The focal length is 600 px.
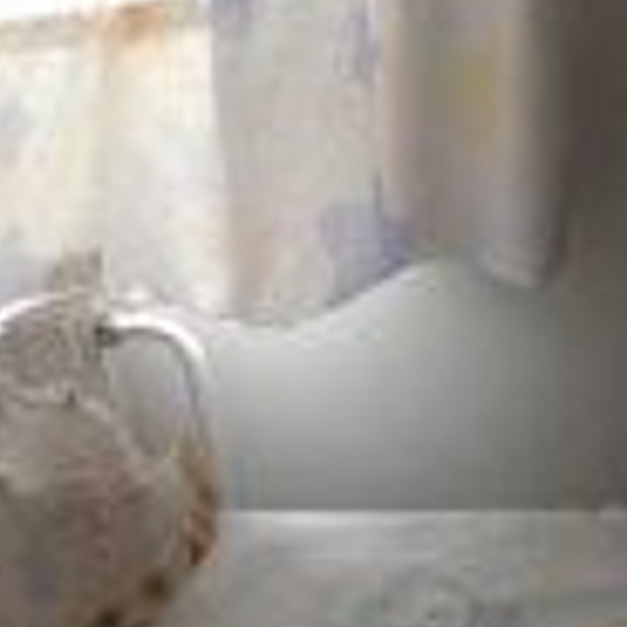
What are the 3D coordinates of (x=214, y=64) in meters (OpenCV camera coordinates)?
(-0.092, -0.204, 0.452)

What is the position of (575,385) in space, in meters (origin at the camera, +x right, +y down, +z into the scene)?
(0.265, 0.068, 0.562)

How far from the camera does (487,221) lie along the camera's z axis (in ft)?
1.630

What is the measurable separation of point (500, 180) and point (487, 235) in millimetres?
53

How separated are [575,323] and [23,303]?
1.979 feet

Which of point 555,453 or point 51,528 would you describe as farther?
point 555,453

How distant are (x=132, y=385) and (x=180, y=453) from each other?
0.279 m

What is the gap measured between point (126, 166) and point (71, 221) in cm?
16.8

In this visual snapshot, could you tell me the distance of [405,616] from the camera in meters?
0.311

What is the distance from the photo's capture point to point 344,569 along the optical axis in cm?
35.8

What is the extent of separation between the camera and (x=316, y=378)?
628 millimetres

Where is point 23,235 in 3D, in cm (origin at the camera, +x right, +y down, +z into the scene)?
(-34.3, -10.8, 62.5)

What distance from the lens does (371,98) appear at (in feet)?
1.548

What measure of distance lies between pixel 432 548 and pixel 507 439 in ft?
0.882

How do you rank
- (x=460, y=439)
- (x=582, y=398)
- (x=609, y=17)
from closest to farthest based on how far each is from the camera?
1. (x=609, y=17)
2. (x=582, y=398)
3. (x=460, y=439)

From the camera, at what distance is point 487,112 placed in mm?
466

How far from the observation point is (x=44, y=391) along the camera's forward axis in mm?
349

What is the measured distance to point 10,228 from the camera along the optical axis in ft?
1.994

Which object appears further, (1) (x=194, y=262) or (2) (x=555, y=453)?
(2) (x=555, y=453)

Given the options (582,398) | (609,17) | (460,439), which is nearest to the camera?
(609,17)

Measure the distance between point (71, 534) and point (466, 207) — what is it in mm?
407

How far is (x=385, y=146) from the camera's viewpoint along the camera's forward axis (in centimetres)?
51.5

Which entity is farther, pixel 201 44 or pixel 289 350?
pixel 289 350
